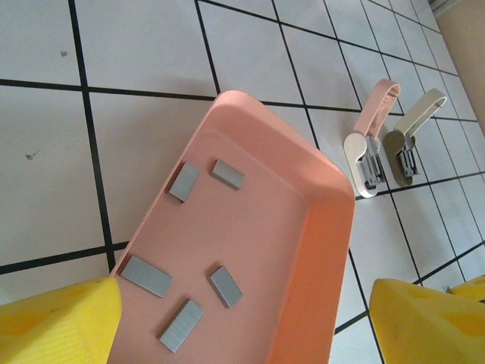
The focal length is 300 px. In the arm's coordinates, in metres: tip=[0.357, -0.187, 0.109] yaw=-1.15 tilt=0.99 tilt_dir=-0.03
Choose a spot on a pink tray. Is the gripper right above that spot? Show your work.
Pink tray: at (278, 231)
Going straight down, the gripper lands at: (150, 299)
Error right in the picture: about 0.095 m
Error up in the picture: about 0.051 m
Picture right, in the arm's axes = (cos(yaw), sin(yaw)) = (cos(-1.15), sin(-1.15)) = (0.408, -0.913)
Picture up, in the arm's axes = (-sin(yaw), cos(yaw)) = (0.913, 0.408)
Move = error right * picture right + error up * picture up = 0.095 * (0.408, -0.913) + 0.051 * (0.913, 0.408) = (0.085, -0.066) m
Target = tip + move = (0.357, -0.187) + (0.085, -0.066) = (0.442, -0.253) m
Length of the move = sqrt(0.085^2 + (-0.066)^2) = 0.108 m
Lined up (within 0.02 m)? 0.108 >= 0.02, so no
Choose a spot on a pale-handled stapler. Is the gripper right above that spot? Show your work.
Pale-handled stapler: at (362, 143)
Going straight down, the gripper lands at: (150, 299)
Error right in the picture: about 0.187 m
Error up in the picture: about 0.145 m
Picture right, in the arm's axes = (cos(yaw), sin(yaw)) = (cos(-1.15), sin(-1.15)) = (0.408, -0.913)
Picture up, in the arm's axes = (-sin(yaw), cos(yaw)) = (0.913, 0.408)
Move = error right * picture right + error up * picture up = 0.187 * (0.408, -0.913) + 0.145 * (0.913, 0.408) = (0.209, -0.112) m
Target = tip + move = (0.357, -0.187) + (0.209, -0.112) = (0.566, -0.299) m
Length of the move = sqrt(0.209^2 + (-0.112)^2) = 0.237 m
Lined up (within 0.02 m)? 0.237 >= 0.02, so no
